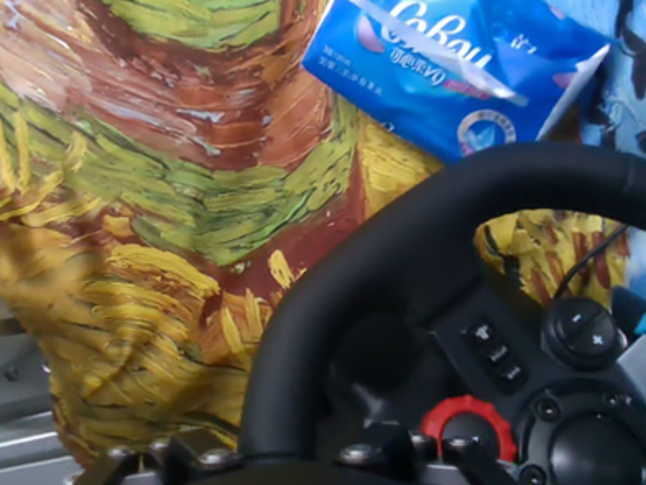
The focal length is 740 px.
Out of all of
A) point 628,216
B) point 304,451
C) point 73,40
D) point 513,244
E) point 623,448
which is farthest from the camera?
point 73,40

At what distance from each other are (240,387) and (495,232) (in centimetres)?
21.5

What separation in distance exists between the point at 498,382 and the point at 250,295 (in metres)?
0.232

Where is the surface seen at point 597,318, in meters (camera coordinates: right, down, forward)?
(0.116, 0.032, 0.320)

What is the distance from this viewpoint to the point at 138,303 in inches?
22.02

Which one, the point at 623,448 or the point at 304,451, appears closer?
the point at 304,451

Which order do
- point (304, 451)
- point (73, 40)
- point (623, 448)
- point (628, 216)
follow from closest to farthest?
point (304, 451) → point (623, 448) → point (628, 216) → point (73, 40)

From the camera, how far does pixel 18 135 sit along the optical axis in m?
0.558

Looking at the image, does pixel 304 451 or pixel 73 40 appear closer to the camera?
pixel 304 451

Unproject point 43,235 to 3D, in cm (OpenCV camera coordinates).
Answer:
(-21.1, -0.5, 55.6)

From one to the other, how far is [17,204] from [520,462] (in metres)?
0.422

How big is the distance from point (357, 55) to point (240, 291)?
0.599 feet

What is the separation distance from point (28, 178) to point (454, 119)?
33.2 centimetres

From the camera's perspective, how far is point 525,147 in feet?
1.094

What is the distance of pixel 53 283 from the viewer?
1.814 feet

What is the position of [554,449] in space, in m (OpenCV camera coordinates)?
(0.091, 0.081, 0.297)

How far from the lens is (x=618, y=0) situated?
40.6 centimetres

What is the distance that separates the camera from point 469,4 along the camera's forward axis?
389mm

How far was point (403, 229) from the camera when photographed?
0.305 m

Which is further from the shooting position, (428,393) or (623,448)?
(428,393)

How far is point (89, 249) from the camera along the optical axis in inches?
21.95

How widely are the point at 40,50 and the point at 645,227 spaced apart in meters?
0.430

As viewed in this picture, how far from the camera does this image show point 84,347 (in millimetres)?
565
